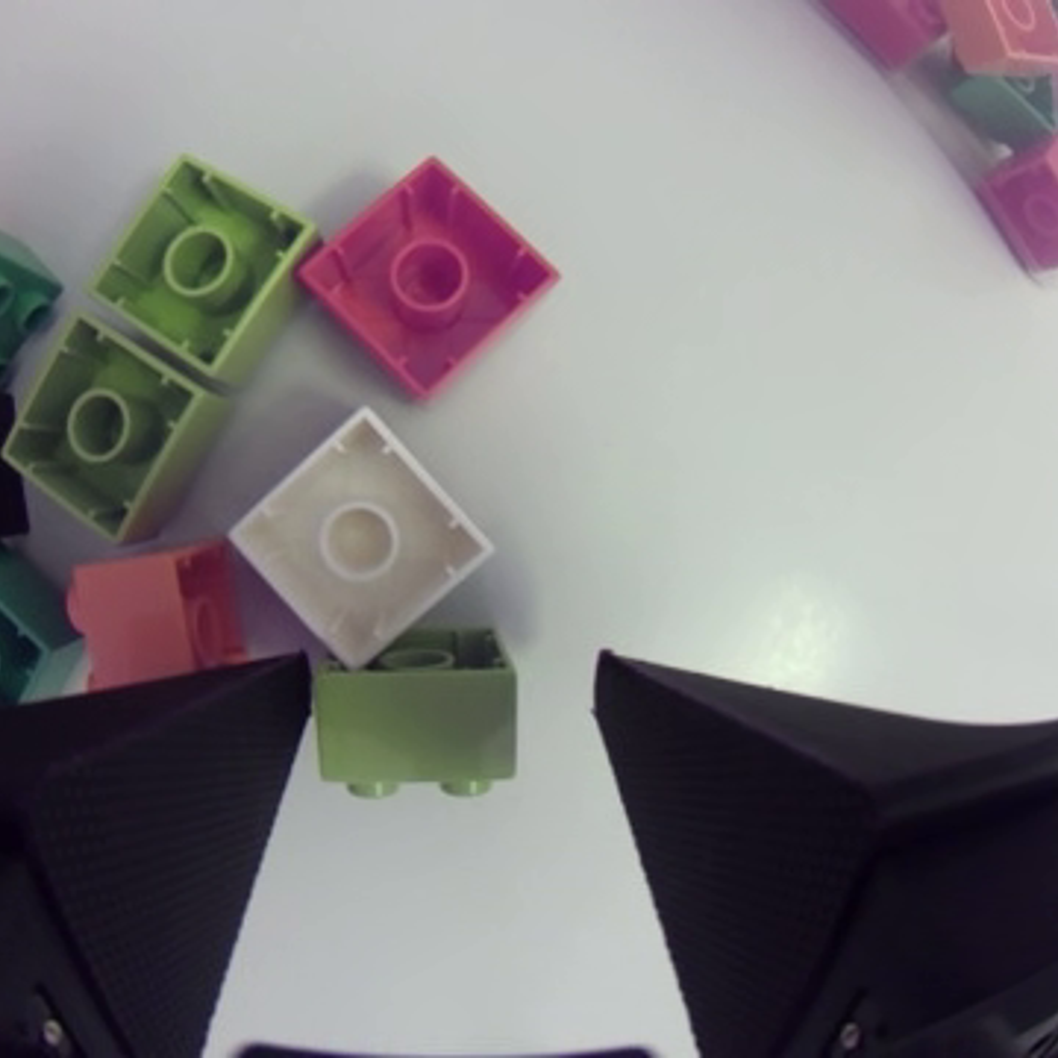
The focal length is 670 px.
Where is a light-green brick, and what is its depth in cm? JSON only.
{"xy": [415, 712], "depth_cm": 10.1}
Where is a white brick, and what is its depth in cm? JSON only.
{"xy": [362, 539], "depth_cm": 10.9}
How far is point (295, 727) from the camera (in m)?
0.105
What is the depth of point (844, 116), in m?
0.132
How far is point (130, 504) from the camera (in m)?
0.115
